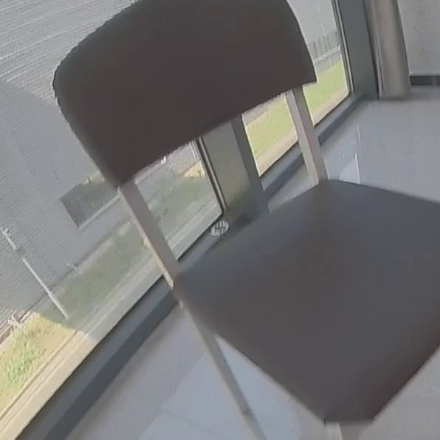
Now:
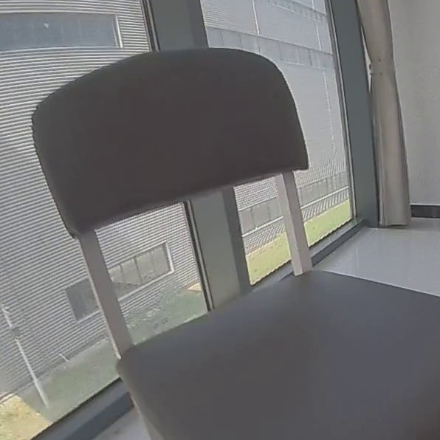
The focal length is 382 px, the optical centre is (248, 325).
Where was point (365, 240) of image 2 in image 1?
[366, 115]
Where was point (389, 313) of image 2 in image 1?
[402, 222]
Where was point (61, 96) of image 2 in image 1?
[74, 58]
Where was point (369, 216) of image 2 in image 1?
[368, 90]
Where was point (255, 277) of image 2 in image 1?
[262, 164]
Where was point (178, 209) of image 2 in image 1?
hidden
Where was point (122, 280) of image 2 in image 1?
hidden
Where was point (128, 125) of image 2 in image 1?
[147, 77]
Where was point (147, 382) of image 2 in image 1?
[208, 306]
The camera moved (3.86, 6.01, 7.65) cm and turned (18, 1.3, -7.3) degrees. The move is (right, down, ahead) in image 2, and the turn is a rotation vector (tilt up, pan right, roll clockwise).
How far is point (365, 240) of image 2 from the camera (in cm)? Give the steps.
Match in image 1: (366, 115)
Lens distortion: too large to triangulate
Estimated depth ~ 217.7 cm
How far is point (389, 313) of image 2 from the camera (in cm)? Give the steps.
Match in image 1: (402, 222)
Lens distortion: too large to triangulate
Estimated depth ~ 44.7 cm
